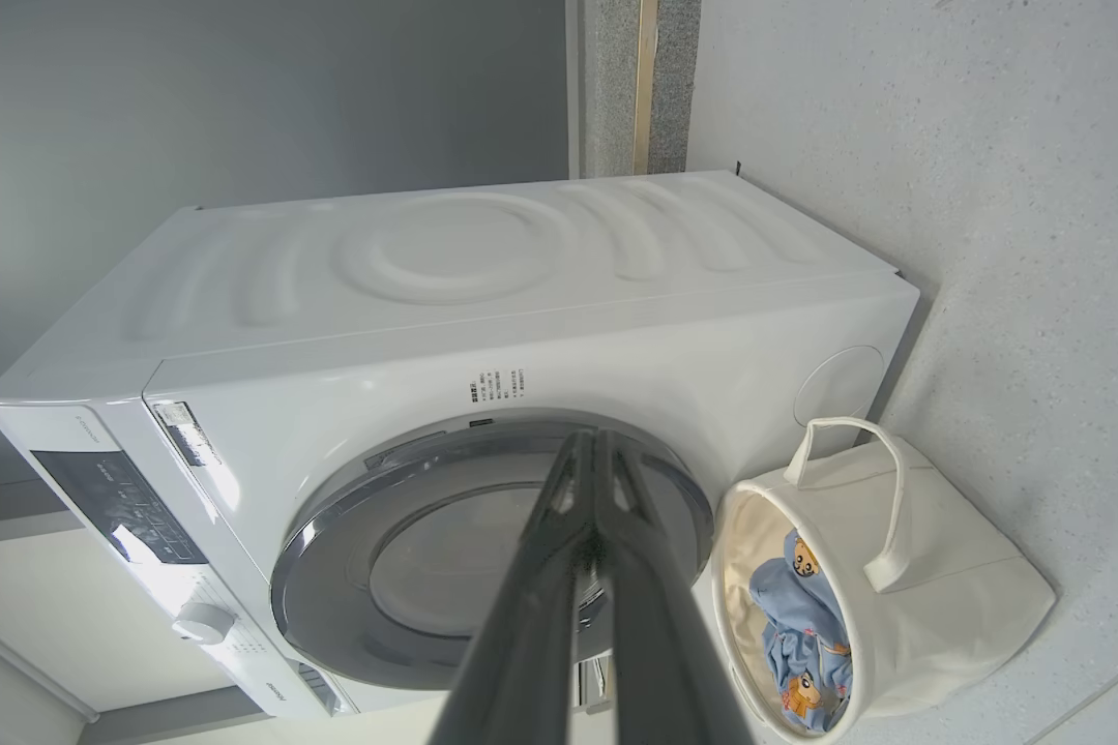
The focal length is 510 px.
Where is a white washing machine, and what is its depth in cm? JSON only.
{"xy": [292, 407], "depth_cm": 43.3}
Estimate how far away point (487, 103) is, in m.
1.103
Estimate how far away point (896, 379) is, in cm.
61.4
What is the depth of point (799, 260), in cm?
57.8
